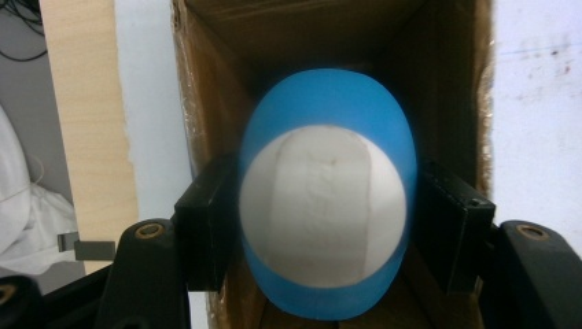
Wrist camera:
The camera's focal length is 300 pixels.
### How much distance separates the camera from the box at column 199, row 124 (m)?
Looks like 0.108 m.

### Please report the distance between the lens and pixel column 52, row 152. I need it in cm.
That's 101.0 cm.

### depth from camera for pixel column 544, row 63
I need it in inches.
The depth is 9.5 in.

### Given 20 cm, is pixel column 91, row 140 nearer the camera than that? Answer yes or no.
no

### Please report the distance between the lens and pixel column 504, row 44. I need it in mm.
241 mm, roughly.

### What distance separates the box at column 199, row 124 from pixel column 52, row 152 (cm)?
My estimate is 119.4 cm.

